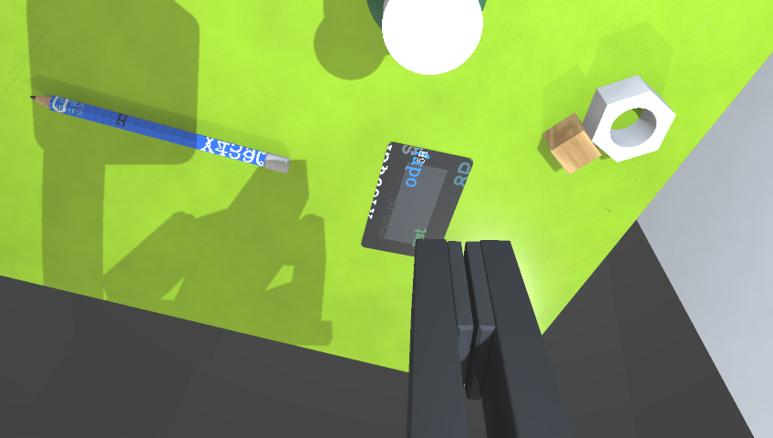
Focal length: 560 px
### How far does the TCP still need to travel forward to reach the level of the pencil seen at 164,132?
Around 21.5 centimetres forward.

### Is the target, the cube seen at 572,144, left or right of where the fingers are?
That's right.

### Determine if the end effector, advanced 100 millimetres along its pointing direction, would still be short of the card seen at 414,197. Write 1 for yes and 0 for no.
1

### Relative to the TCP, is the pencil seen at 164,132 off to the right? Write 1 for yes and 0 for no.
0

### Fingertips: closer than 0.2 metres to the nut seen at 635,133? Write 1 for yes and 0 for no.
0

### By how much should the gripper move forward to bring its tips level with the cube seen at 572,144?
20.1 centimetres from the fingertips.

